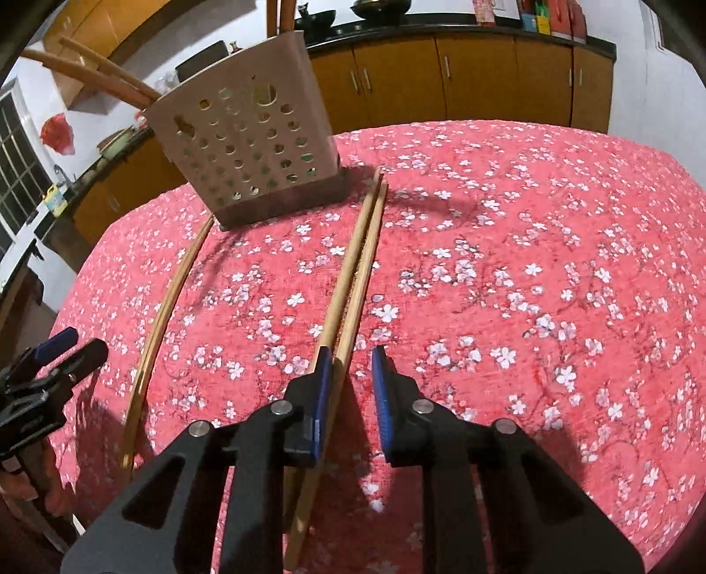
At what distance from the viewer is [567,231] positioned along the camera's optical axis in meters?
0.15

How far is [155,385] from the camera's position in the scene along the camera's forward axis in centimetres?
15.1

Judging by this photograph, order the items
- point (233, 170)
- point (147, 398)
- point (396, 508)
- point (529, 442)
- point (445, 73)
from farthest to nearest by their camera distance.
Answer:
point (445, 73), point (233, 170), point (147, 398), point (396, 508), point (529, 442)

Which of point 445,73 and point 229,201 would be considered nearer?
point 229,201

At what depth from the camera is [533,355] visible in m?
0.11

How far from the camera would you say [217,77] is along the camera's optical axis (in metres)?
0.12

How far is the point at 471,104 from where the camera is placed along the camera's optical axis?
1036mm

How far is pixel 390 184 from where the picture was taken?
21.9 centimetres

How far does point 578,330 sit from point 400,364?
0.10 meters

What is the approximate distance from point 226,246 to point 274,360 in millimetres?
132

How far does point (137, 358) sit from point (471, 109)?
1515 millimetres

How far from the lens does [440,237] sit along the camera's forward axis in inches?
6.69

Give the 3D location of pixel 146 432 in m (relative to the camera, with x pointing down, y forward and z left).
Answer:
(0.101, 0.128, 0.143)

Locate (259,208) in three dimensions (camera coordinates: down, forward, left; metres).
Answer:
(-0.069, 0.224, 0.082)

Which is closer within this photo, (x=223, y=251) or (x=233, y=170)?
(x=233, y=170)

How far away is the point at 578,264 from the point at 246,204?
0.858 feet

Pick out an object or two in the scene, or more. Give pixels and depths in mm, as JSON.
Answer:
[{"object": "holder", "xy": [251, 145], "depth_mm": 175}]

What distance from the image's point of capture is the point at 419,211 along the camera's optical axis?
0.19 metres
